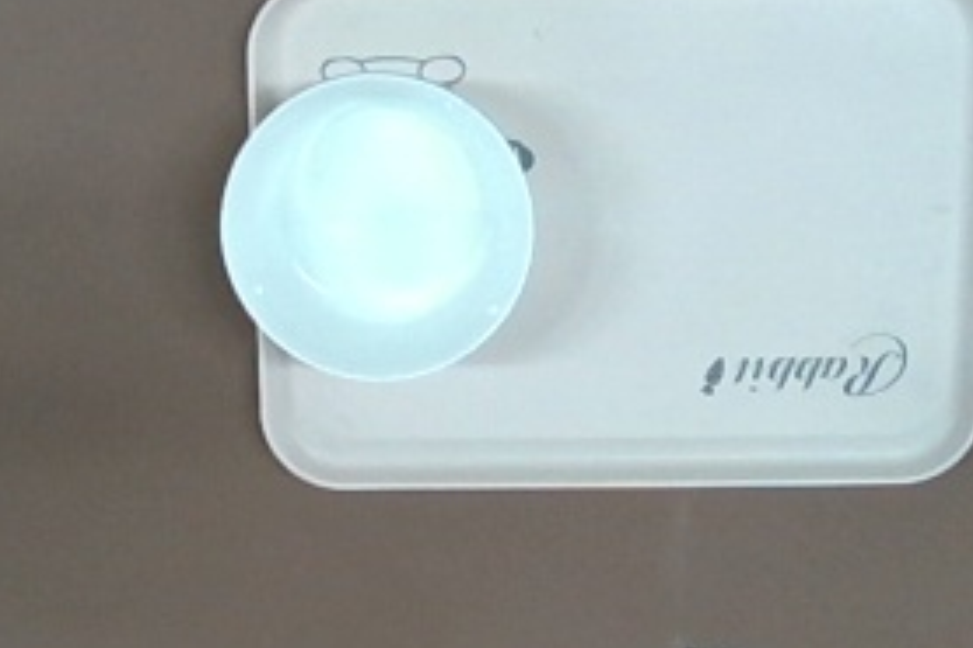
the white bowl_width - 11.9 cm
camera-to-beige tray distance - 56.4 cm
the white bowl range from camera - 55.5 cm
